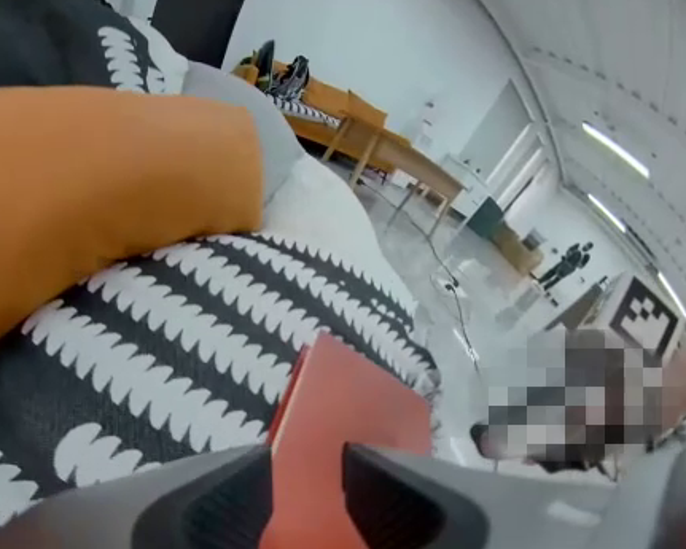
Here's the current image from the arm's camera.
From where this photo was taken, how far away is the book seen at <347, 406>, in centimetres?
18.7 cm

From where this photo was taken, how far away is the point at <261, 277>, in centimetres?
25.4 cm

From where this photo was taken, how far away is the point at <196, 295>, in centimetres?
20.2 cm

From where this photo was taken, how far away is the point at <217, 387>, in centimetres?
16.0 cm

